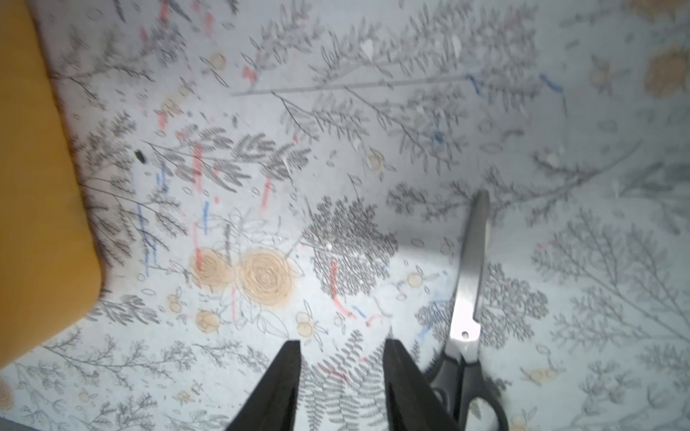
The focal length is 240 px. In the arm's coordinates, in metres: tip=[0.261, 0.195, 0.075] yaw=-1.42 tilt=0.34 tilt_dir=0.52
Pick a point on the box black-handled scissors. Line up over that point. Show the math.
Box black-handled scissors: pixel (429, 398)
Spot straight below the gripper: (355, 285)
Gap right in the image: about 0.027 m
Gap up in the image: about 0.008 m (measured in the arm's xy plane; from this camera angle, the point appears below the landing spot)
Image right, in the arm's axes = (cos(yaw), sin(yaw)) = (cos(-1.42), sin(-1.42)) = (0.150, -0.989)
Image up, in the arm's axes = (-sin(yaw), cos(yaw)) = (0.989, 0.150)
Move = gap right * image right + gap up * image up = 0.027 * (0.150, -0.989) + 0.008 * (0.989, 0.150) = (0.012, -0.026) m
Goal = tip + move = (0.261, 0.195) + (0.012, -0.026) = (0.273, 0.169) m
Distance to move = sqrt(0.012^2 + (-0.026)^2) = 0.029 m
Lined up to begin with (within 0.02 m)? 0.029 >= 0.02, so no
